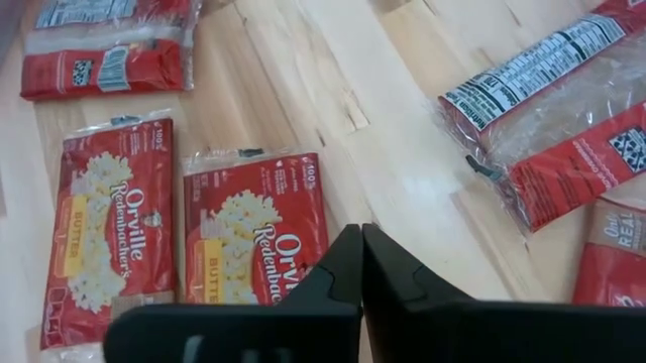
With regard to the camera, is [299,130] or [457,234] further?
[299,130]

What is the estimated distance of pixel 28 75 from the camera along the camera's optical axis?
288 millimetres

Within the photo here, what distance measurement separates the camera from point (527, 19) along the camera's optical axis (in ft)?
0.780

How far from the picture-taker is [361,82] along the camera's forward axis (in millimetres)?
249

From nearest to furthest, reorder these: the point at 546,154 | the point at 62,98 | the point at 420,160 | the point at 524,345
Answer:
1. the point at 524,345
2. the point at 546,154
3. the point at 420,160
4. the point at 62,98

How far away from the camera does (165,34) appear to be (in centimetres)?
26.8

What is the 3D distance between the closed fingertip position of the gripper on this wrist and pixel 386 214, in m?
0.116

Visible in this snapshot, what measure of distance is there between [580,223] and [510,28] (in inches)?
5.72

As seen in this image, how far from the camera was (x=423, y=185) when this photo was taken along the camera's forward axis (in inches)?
8.75

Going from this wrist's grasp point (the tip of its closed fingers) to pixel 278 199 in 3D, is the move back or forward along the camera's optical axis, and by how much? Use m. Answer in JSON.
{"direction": "forward", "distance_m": 0.116}

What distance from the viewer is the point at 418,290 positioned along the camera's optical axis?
63 mm

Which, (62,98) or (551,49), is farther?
(62,98)

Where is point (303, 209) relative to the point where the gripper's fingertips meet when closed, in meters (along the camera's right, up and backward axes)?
(-0.026, 0.001, -0.111)

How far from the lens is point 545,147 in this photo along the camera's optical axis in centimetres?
19.0

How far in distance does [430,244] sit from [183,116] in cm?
21.7

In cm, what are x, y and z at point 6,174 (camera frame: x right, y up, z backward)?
(-28.5, 0.7, -28.9)

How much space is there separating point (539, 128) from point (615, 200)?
6.2 cm

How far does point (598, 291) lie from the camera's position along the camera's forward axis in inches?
7.04

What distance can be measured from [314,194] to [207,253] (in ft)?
0.279

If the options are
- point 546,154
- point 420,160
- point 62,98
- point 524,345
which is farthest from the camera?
point 62,98

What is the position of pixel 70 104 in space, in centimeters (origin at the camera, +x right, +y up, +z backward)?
(-23.4, 7.2, -29.6)

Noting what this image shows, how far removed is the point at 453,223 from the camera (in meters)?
0.213

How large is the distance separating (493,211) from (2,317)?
37.3 centimetres

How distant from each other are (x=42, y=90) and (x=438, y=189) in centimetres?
34.2

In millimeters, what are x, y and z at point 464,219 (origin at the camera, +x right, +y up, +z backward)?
(90, -24, -212)

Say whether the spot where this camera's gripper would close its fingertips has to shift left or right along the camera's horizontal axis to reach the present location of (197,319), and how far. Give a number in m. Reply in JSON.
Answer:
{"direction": "left", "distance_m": 0.024}

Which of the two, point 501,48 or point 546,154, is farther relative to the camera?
point 501,48
